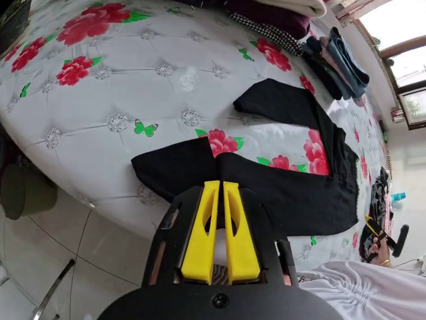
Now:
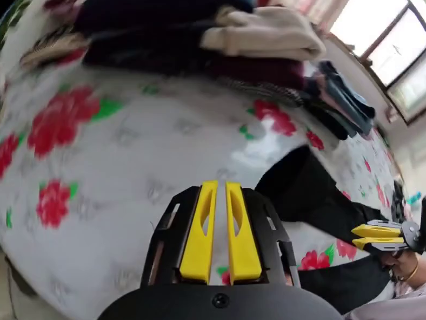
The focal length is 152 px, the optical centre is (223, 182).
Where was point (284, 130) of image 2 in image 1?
[280, 65]
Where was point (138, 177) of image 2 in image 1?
[152, 57]
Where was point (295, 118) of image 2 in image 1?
[293, 63]
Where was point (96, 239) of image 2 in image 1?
[106, 90]
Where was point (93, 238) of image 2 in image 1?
[104, 89]
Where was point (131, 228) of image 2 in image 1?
[138, 85]
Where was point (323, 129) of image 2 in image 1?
[318, 82]
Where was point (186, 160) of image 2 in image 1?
[193, 55]
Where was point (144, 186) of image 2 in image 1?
[156, 62]
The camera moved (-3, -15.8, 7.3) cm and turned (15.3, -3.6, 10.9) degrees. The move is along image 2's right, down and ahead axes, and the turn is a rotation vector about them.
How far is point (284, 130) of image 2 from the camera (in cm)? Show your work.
In image 1: (280, 65)
Lens distortion: too large to triangulate
Depth by eye ≈ 43.3 cm
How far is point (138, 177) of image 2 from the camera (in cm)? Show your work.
In image 1: (152, 57)
Lens distortion: too large to triangulate
Depth by eye ≈ 24.2 cm
